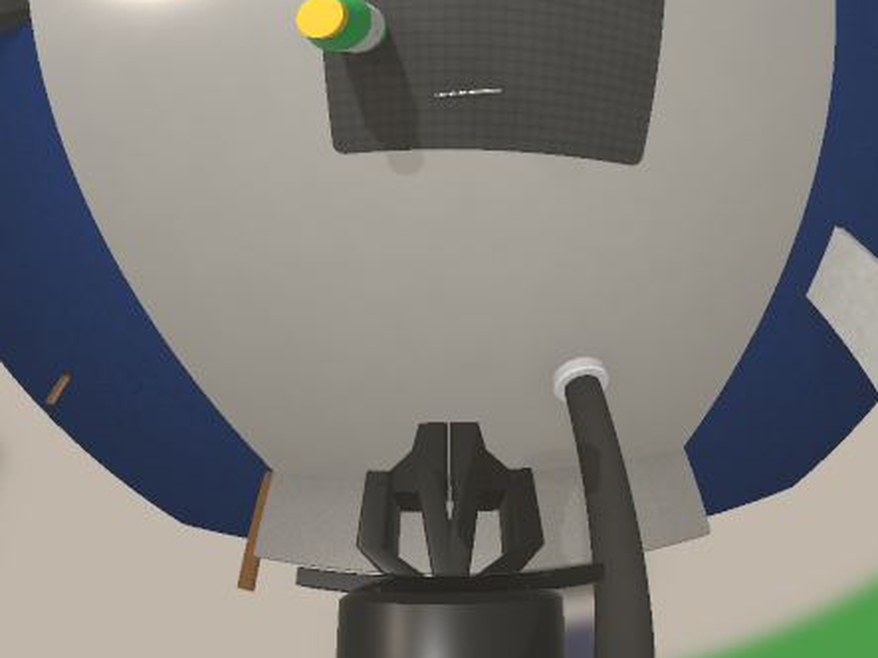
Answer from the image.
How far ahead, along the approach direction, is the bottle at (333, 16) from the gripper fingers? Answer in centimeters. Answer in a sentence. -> Depth-wise, along the approach, the bottle at (333, 16) lies in front of the fingers by 19.0 cm.
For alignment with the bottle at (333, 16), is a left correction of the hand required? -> Yes.
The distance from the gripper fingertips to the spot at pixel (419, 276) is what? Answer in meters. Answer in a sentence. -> The gap from the gripper tips to the spot at pixel (419, 276) is around 0.323 m.
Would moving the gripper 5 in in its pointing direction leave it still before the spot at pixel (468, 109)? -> Yes.
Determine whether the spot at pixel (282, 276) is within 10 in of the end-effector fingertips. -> No.
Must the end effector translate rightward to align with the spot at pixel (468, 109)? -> Yes.
